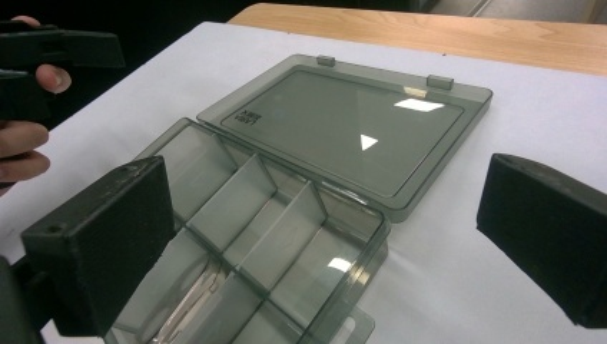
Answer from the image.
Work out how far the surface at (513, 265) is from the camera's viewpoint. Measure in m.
0.160 m
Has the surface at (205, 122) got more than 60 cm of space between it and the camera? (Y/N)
N
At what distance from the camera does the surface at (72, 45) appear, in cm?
23.6 cm
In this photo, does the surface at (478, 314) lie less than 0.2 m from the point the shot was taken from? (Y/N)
Y
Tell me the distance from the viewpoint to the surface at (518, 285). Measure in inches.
6.1 in
